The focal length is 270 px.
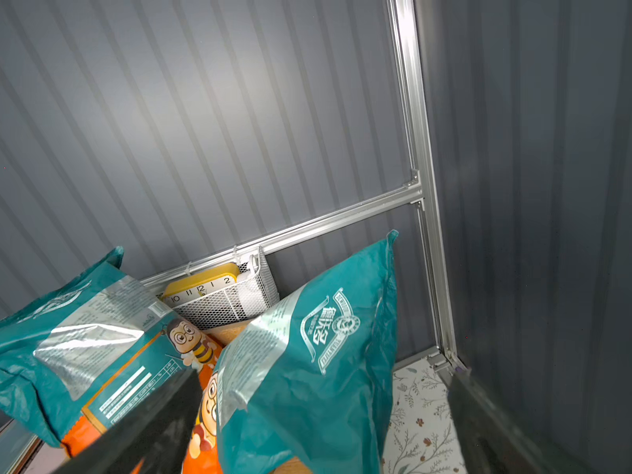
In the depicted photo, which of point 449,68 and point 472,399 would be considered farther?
point 449,68

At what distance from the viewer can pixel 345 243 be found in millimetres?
621

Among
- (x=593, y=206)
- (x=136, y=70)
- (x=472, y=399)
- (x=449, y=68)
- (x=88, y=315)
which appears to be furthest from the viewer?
(x=136, y=70)

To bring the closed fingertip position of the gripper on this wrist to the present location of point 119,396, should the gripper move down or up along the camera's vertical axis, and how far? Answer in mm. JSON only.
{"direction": "down", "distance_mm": 116}

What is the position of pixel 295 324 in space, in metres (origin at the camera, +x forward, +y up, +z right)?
(0.233, -0.070, -0.017)

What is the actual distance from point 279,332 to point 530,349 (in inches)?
19.11

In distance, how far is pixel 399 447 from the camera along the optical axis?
0.577m

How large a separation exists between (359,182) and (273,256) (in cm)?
24.7

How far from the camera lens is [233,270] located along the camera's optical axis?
1.728 ft

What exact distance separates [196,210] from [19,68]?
1.066ft

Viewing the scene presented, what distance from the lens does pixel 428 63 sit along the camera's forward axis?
468 mm

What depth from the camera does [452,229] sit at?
1.880 feet

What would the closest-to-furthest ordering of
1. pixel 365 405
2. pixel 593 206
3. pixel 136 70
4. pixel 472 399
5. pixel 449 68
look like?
pixel 472 399 < pixel 365 405 < pixel 593 206 < pixel 449 68 < pixel 136 70

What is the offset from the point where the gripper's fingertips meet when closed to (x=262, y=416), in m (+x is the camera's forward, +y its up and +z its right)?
(0.077, -0.058, -0.039)

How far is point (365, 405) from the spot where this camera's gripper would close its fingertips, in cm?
8.8

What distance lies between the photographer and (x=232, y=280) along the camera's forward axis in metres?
0.503

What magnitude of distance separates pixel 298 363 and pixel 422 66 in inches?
20.92

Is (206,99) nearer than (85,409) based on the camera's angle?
No

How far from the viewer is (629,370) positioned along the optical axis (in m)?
0.303

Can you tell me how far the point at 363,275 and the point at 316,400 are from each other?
0.112 metres

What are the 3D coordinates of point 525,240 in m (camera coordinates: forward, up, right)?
(0.394, -0.005, 0.323)

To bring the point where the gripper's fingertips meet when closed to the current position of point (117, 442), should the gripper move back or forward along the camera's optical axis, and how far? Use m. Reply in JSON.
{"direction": "back", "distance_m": 0.031}

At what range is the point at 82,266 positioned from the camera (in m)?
0.558

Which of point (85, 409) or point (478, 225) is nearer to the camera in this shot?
point (85, 409)

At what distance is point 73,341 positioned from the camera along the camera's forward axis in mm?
321

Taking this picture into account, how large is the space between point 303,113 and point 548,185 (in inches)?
16.19

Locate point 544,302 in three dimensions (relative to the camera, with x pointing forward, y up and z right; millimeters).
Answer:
(394, -95, 353)
